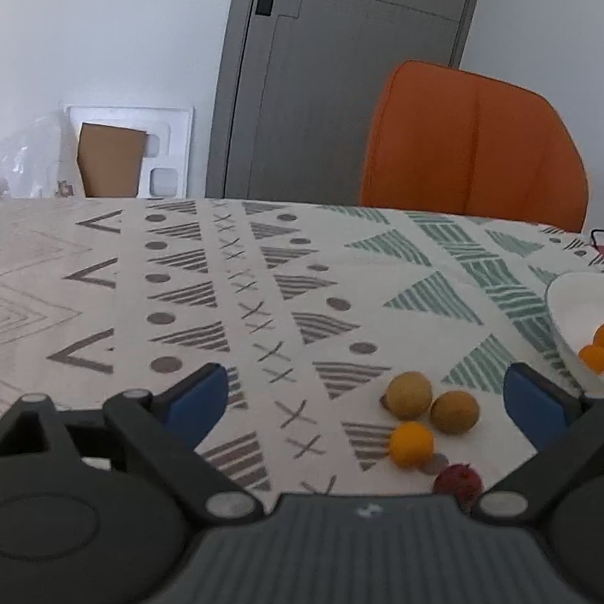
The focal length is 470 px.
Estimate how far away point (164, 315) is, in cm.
27.7
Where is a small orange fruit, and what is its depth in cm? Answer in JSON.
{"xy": [412, 443], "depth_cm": 21.8}
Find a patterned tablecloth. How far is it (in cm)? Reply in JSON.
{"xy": [61, 304], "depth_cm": 25.6}
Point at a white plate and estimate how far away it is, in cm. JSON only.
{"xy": [574, 304], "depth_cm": 36.7}
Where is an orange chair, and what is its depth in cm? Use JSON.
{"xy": [474, 148], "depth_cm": 81.3}
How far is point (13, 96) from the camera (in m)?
1.18
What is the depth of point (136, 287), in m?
0.29
